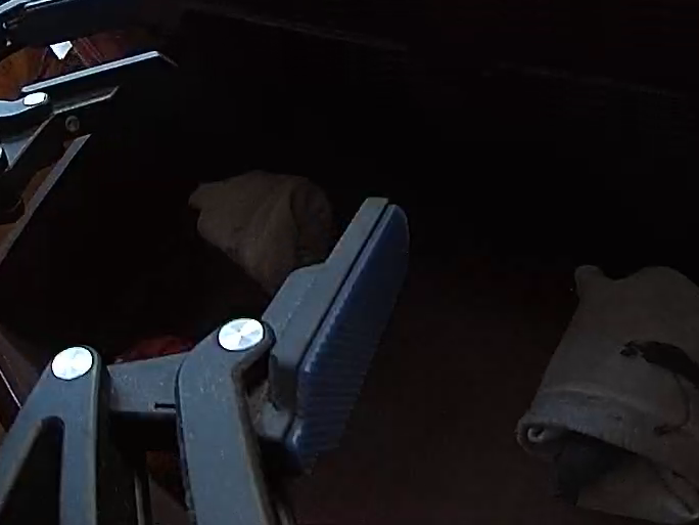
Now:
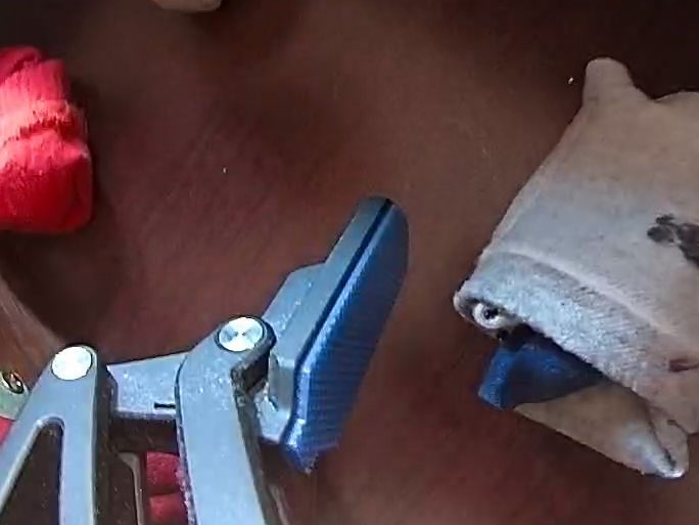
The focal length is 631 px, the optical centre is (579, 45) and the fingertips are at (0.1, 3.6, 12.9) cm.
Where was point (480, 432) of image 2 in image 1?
out of view
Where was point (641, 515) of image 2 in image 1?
out of view
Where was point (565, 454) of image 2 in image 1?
out of view
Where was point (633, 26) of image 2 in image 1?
[601, 256]
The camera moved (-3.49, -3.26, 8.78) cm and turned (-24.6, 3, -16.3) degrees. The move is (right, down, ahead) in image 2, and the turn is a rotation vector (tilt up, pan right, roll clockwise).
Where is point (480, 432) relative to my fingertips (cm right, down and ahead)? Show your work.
Same point in image 1: out of view, so can't triangulate
Estimated depth ≈ 15.6 cm
Right of the camera ≈ -2.9 cm
Down from the camera ≈ 11.2 cm
Offset = (right, down, depth) − fingertips = (-2.9, 11.2, 15.6) − (0.1, 3.6, 12.9) = (-3.0, 7.6, 2.7) cm
If I closed now, would that point be between the fingertips? no
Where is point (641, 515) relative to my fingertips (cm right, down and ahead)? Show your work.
Same point in image 1: out of view, so can't triangulate
Estimated depth ≈ 14.8 cm
Right of the camera ≈ 1.8 cm
Down from the camera ≈ 13.9 cm
Offset = (right, down, depth) − fingertips = (1.8, 13.9, 14.8) − (0.1, 3.6, 12.9) = (1.7, 10.3, 1.9) cm
If I closed now, would that point be between the fingertips? no
